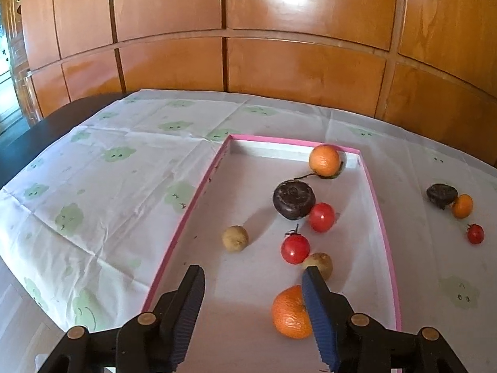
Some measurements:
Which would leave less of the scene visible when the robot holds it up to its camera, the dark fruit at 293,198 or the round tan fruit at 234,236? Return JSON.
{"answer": "the dark fruit"}
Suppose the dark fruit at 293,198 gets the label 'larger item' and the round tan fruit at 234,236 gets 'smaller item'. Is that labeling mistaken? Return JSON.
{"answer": "no"}
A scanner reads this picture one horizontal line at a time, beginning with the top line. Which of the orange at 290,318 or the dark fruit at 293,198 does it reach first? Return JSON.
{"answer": "the dark fruit"}
